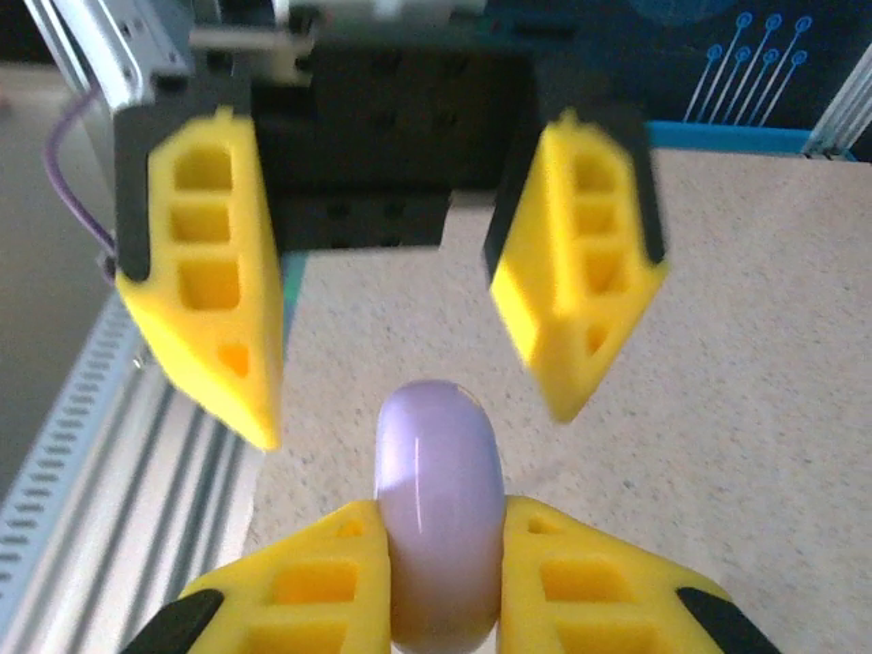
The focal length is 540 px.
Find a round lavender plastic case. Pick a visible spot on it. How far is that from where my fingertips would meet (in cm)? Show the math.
Where the fingertips would meet: pixel (445, 530), depth ~ 9.3 cm
Round lavender plastic case: pixel (440, 496), depth ~ 8.0 cm
Forward = object depth - fingertip depth = 8.0 - 9.3 = -1.3 cm
Right of the fingertips ~ -0.1 cm
Down from the fingertips ~ -1.0 cm
Distance = sqrt(forward**2 + right**2 + down**2) = sqrt((-1.3)**2 + (-0.1)**2 + (-1.0)**2) = 1.6 cm
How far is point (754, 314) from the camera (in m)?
0.523
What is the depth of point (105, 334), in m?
0.463
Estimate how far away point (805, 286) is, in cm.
55.2
